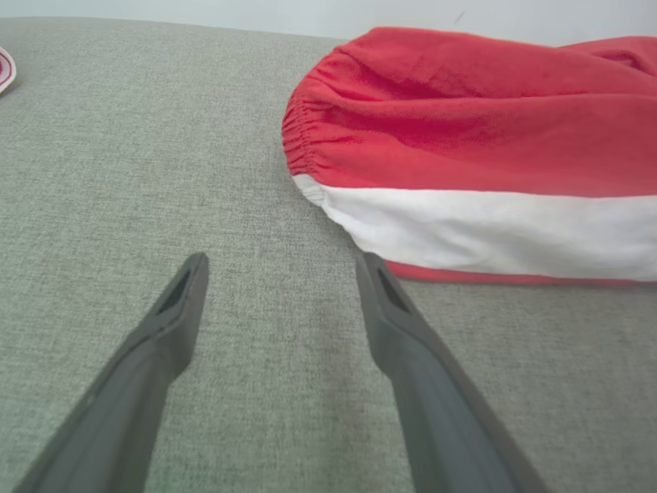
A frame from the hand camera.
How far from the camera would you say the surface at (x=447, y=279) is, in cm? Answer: approximately 15.7 centimetres
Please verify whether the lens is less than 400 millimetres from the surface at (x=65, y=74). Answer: yes
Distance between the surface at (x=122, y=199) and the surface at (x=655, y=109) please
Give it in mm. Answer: approximately 221 millimetres
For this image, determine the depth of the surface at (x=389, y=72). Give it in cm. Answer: approximately 14.7 centimetres
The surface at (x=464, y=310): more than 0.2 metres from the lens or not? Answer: no
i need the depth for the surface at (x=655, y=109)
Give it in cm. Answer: approximately 15.4 centimetres
